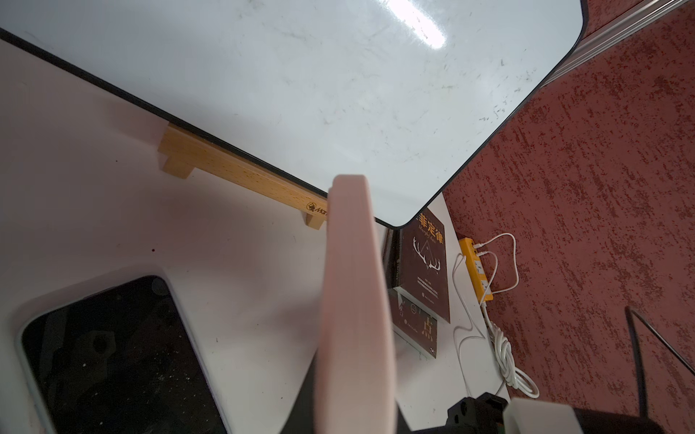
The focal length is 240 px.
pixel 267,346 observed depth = 23.4 centimetres
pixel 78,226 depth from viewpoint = 17.2 centimetres
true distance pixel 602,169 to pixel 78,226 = 83.4 centimetres
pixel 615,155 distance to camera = 51.3 centimetres
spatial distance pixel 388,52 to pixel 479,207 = 61.1 centimetres
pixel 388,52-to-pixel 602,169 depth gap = 31.5 centimetres
